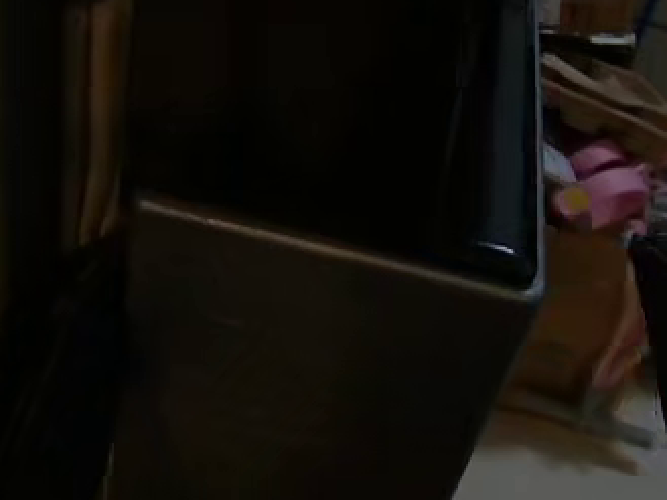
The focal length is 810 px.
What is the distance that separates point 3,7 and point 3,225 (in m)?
0.025

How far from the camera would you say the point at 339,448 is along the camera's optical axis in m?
0.102

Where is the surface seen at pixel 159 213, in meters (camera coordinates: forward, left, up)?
(0.087, 0.019, 0.004)

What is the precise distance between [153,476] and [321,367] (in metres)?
0.031

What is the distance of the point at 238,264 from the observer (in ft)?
0.290

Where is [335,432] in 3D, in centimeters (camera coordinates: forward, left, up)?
(10.0, 0.0, -2.2)

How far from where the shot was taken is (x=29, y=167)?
0.287 feet

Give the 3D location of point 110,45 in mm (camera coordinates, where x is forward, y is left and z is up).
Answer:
(91, 26, 23)

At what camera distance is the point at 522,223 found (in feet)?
0.302

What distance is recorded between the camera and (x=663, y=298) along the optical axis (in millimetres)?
94

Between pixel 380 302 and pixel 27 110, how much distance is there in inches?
1.66

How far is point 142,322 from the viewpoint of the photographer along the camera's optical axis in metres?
0.095

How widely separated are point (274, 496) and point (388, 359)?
2.9cm

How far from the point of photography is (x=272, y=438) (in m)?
0.103

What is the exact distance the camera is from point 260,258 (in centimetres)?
8.7

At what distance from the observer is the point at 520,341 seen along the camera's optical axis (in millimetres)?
89

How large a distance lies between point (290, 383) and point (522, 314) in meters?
0.028
